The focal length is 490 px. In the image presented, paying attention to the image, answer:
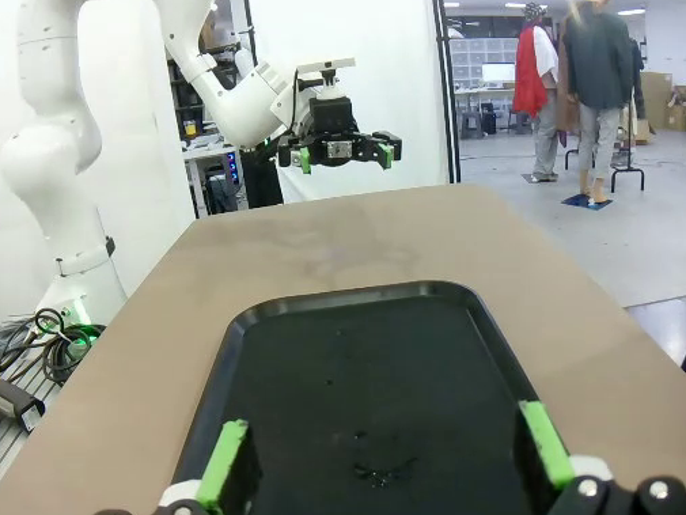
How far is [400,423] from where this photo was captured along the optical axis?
350 millimetres

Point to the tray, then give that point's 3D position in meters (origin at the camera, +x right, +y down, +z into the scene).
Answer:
(360, 348), at (0.017, 0.086, 0.450)

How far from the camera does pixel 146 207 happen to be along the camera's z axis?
1737 mm

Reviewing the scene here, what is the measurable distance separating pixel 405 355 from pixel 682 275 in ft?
8.70

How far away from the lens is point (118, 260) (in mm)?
1796

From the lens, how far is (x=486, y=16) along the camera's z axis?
559.7 centimetres

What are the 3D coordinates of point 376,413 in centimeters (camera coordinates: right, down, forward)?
(2.6, 12.2, 36.2)

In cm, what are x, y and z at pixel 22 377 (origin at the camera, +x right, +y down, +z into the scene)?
(-53.7, 19.7, 66.8)

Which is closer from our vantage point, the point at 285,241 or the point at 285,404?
the point at 285,404

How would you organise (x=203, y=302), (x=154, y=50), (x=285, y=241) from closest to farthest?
(x=203, y=302)
(x=285, y=241)
(x=154, y=50)

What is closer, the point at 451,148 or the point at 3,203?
the point at 3,203

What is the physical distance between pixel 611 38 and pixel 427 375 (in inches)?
137.82

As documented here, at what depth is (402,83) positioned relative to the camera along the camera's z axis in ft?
7.42

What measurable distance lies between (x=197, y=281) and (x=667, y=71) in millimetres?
7945

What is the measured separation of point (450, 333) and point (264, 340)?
0.19 meters

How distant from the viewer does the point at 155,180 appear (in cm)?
170.4

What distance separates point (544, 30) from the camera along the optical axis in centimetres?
365.0

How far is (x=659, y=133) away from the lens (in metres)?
6.36
